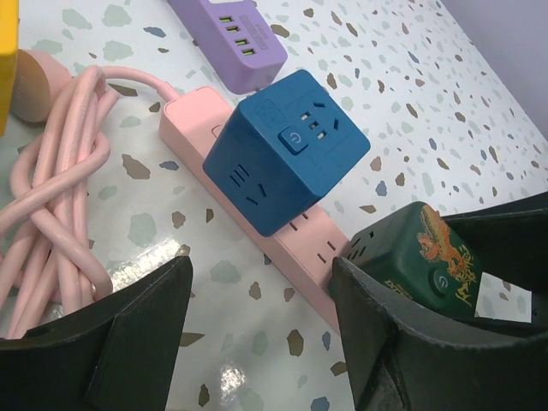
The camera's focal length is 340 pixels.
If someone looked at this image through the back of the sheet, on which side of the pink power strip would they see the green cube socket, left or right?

Left.

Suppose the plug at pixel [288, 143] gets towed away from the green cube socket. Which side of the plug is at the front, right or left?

Left.

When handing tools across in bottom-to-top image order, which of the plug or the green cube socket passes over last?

The plug.

